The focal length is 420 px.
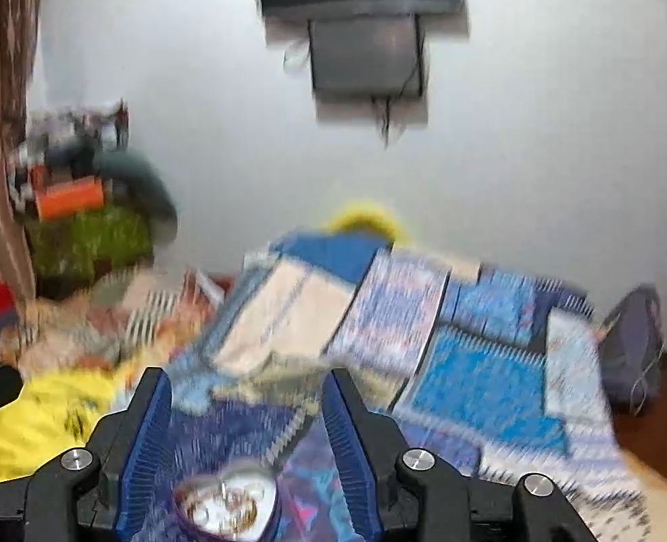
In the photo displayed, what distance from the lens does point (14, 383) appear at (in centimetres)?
17.3

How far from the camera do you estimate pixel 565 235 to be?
1.40m

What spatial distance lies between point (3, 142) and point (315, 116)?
1.49m

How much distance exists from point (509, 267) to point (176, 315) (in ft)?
3.93

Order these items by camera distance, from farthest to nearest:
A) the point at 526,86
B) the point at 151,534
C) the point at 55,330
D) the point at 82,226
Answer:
the point at 82,226
the point at 526,86
the point at 55,330
the point at 151,534

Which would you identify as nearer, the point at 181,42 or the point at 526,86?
the point at 526,86

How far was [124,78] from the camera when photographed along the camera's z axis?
159.9 cm

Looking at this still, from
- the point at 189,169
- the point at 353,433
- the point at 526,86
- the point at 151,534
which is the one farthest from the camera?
the point at 189,169

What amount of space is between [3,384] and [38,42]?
7.887 ft

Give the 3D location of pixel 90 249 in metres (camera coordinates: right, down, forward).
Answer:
(-0.952, -0.089, 1.449)

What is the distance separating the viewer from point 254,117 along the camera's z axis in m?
1.54

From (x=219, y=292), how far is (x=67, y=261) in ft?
2.82

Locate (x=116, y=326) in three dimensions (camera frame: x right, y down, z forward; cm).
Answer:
(-57.0, 14.8, 99.6)

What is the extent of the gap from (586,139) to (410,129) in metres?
0.67

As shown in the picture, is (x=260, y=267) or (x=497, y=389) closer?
(x=497, y=389)

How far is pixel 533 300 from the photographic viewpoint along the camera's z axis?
78.7 cm

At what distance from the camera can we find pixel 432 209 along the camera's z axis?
1511 millimetres

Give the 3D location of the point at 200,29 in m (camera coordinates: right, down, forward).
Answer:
(-0.494, -1.000, 1.446)

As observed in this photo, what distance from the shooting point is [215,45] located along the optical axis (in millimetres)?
1460

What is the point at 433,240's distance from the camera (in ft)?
5.09

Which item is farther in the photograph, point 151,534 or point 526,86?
point 526,86

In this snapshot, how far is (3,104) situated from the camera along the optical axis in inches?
57.26

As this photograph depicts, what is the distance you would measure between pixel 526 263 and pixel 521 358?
35.71 inches
